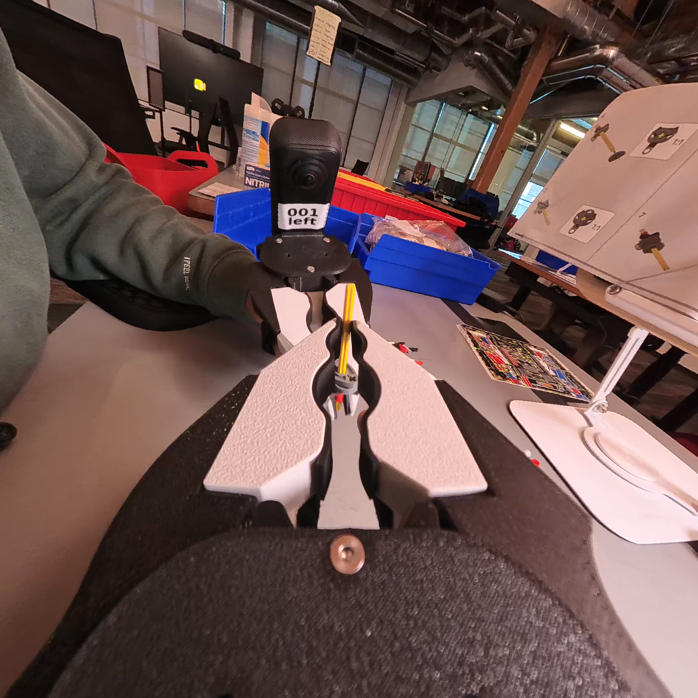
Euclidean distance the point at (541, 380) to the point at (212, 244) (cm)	49.7
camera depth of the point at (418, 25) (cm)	422.2
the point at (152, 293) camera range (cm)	32.7
